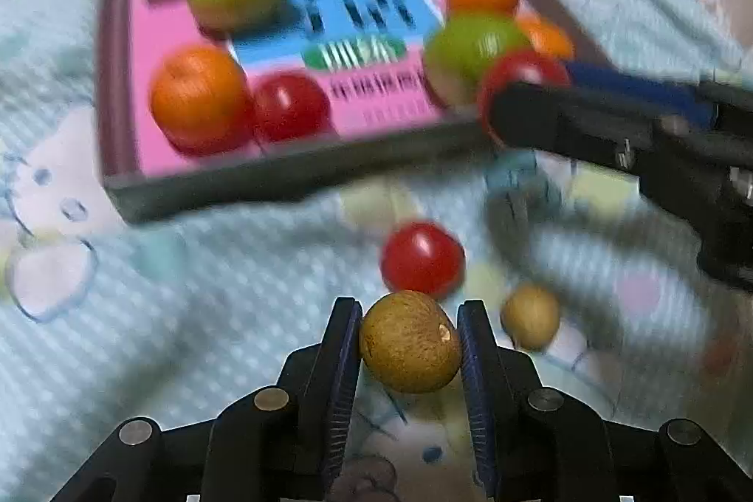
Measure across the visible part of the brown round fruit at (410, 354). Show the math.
True size ≈ 2.8 cm
Endpoints: (399, 292), (418, 394)
Size in the image = √((418 − 399)² + (394 − 292)²) = 104 px
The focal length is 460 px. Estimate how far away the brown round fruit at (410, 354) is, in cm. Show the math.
Distance = focal length × true size / size in the image = 460 × 2.8 / 104 = 12.4 cm
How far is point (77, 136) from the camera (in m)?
0.149
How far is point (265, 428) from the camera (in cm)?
6.9
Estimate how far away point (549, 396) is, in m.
0.077
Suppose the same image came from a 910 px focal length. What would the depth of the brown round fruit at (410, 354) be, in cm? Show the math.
Distance = focal length × true size / size in the image = 910 × 2.8 / 104 = 24.5 cm
